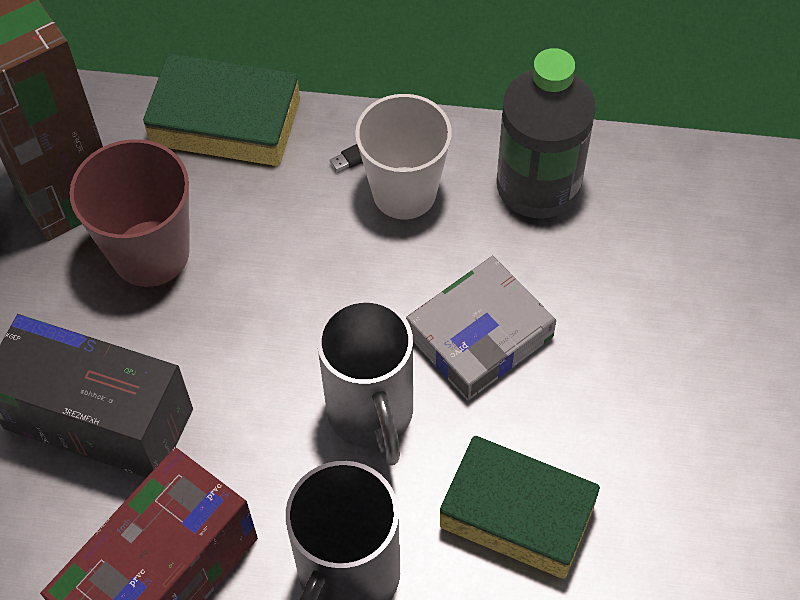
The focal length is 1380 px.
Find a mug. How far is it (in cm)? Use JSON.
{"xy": [367, 354], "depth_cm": 102.7}
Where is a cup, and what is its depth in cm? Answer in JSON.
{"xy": [403, 145], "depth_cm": 112.0}
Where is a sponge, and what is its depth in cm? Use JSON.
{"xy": [223, 109], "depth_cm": 113.4}
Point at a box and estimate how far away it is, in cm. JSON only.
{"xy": [90, 396], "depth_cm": 96.2}
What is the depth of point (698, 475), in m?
1.007
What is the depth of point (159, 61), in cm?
236.4
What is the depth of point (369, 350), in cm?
102.1
